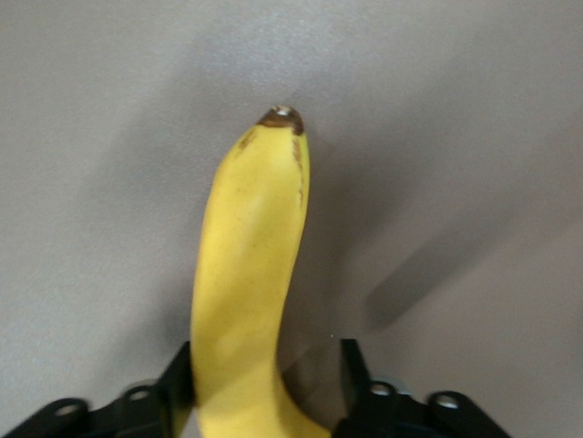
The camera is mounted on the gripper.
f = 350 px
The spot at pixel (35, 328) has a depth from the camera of 15.5 cm.
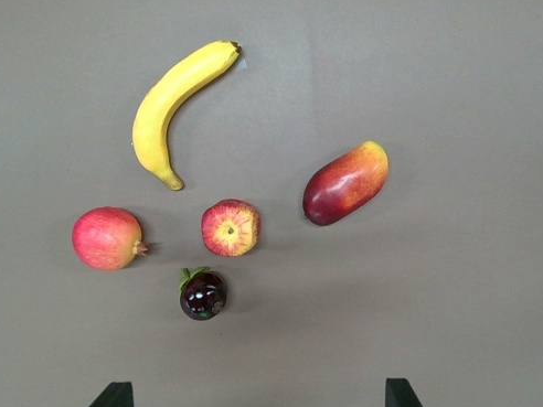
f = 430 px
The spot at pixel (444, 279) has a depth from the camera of 56.0 cm.
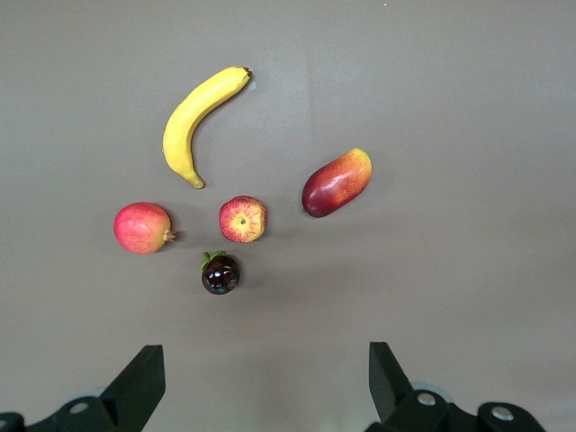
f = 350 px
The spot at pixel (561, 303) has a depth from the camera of 59.3 cm.
